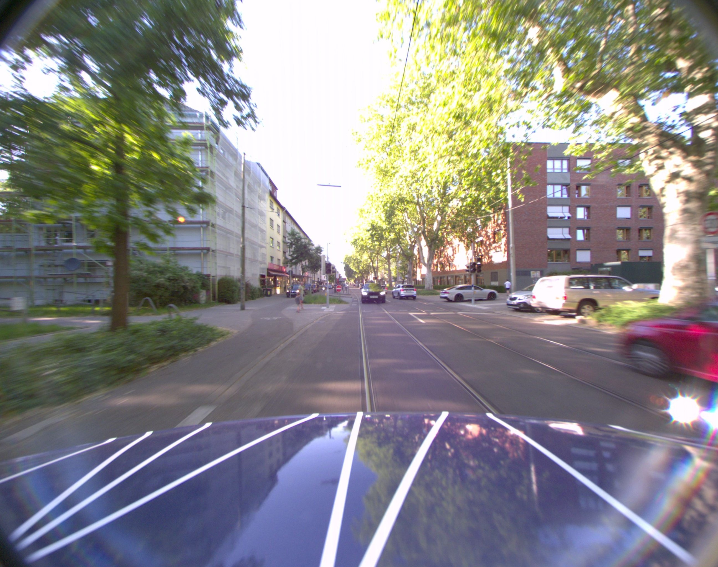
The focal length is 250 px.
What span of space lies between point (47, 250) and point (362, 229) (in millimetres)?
52650

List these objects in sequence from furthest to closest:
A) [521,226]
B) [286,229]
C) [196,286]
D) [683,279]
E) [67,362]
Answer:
1. [286,229]
2. [521,226]
3. [196,286]
4. [683,279]
5. [67,362]

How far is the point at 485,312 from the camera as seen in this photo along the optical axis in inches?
564

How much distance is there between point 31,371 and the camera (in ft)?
14.3

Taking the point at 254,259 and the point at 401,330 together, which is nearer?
the point at 401,330

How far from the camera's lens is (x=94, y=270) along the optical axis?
63.5ft

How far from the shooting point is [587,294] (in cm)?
1023

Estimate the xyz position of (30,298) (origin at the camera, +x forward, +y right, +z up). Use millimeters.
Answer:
(18155, -23769, -872)

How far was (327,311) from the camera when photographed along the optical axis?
15.9 metres

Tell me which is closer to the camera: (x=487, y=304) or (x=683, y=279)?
(x=683, y=279)

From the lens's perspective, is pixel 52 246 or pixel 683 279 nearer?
pixel 683 279

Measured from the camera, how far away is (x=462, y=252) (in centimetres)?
4794

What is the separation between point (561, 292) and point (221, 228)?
74.1ft

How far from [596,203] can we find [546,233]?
329 inches

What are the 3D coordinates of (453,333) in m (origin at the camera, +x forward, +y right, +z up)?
(8.17, 3.02, -1.53)

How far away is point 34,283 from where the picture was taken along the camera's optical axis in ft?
61.7

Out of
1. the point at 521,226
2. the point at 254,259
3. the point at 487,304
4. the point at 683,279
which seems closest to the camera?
the point at 683,279

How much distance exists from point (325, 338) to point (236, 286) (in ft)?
51.5

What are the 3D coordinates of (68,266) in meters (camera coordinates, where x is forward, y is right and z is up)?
(16.88, -19.52, 1.35)

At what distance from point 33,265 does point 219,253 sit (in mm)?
13297

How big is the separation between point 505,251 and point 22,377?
40.5 meters

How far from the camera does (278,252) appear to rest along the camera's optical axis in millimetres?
41019

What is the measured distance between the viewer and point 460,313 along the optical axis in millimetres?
13147
